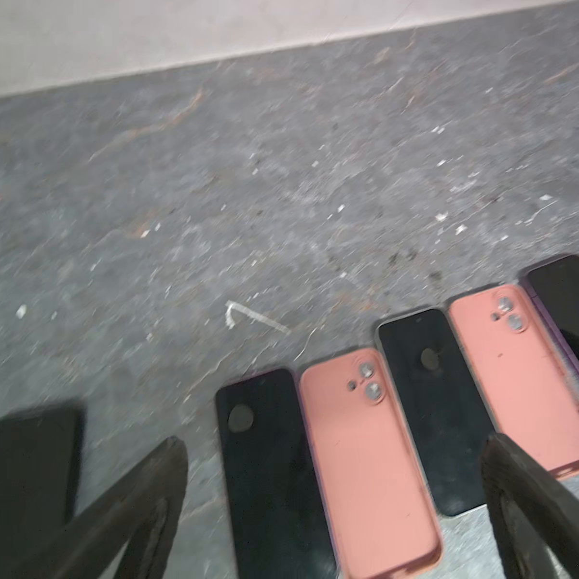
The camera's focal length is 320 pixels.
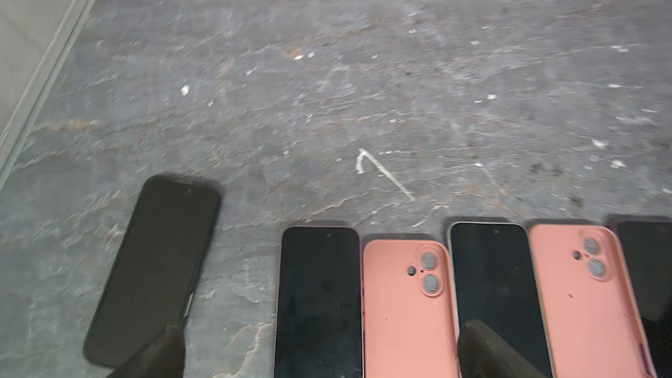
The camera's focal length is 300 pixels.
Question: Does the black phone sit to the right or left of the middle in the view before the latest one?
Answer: Right.

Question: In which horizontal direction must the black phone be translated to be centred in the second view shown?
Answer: Left.

